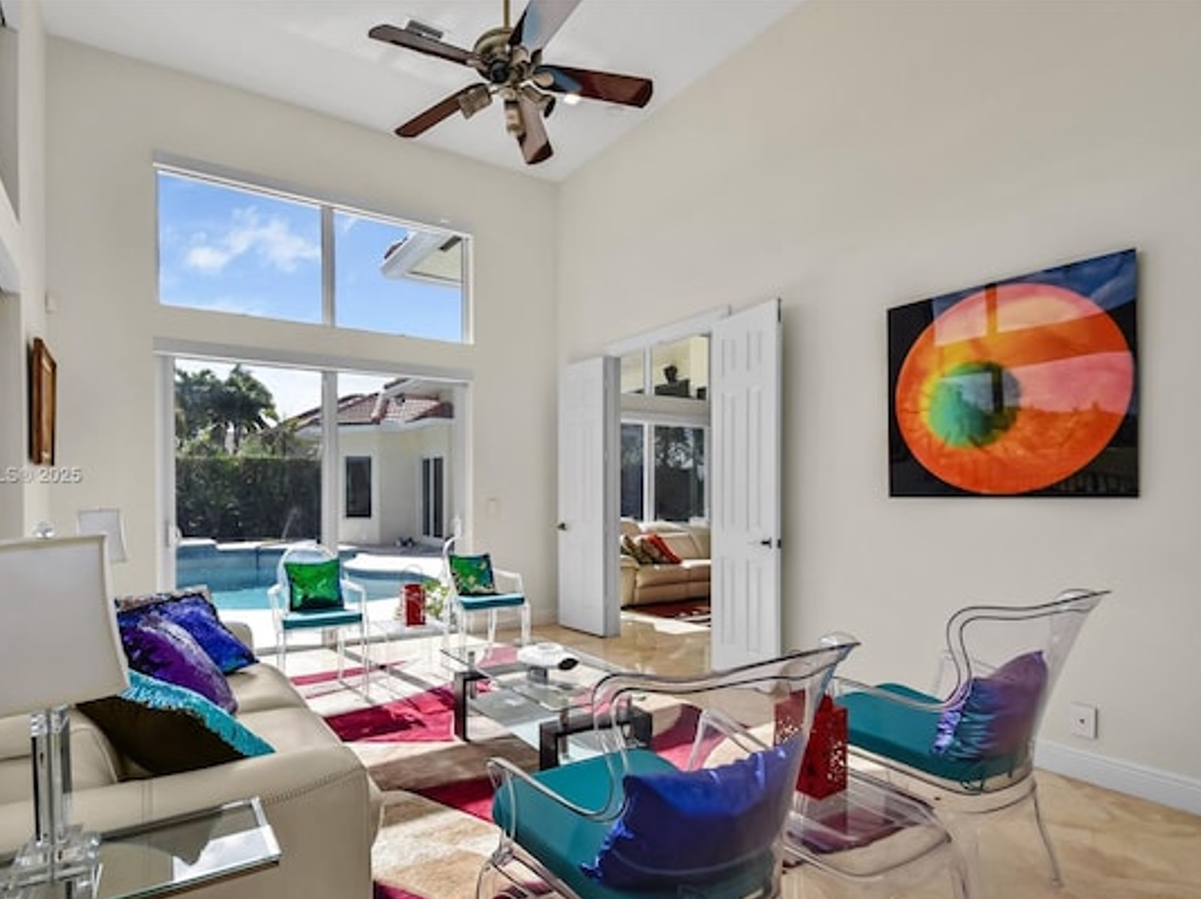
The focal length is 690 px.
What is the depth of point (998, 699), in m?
1.872
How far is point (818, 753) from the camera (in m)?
1.893
